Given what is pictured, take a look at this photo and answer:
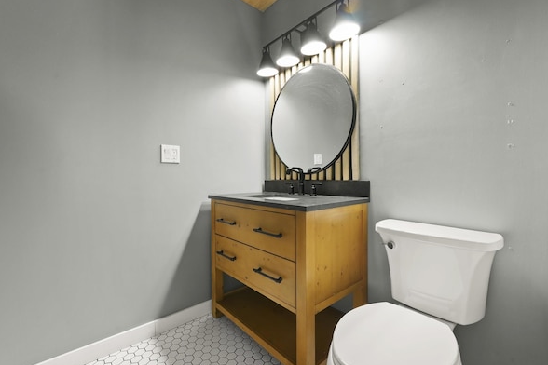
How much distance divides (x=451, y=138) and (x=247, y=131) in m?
1.37

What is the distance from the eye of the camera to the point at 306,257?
1045 mm

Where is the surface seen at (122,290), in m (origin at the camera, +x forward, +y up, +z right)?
(1.41, -0.62, -0.88)

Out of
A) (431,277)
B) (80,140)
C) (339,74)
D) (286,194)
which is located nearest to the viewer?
(431,277)

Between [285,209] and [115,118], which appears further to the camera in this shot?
[115,118]

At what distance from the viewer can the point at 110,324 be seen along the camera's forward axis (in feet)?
4.50

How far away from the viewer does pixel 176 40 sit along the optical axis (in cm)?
159

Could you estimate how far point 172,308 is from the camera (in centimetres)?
160

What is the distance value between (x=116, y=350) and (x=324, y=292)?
123 centimetres

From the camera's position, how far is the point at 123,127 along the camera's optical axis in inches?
54.7

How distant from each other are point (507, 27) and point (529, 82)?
242 mm

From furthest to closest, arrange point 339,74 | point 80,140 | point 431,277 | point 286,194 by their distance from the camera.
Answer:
point 286,194 → point 339,74 → point 80,140 → point 431,277

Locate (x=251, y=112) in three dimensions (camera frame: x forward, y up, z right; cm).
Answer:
(200, 58, -19)

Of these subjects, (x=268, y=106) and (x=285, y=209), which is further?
(x=268, y=106)

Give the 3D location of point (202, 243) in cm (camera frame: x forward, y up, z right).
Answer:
(175, -44, -51)

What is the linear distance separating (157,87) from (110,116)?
0.33m

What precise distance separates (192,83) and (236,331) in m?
1.67

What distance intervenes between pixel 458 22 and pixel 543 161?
0.67 meters

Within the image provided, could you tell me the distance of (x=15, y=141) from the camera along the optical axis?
1.11 metres

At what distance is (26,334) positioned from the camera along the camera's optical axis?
1.14 m

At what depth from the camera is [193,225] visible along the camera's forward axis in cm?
169

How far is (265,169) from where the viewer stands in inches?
82.9
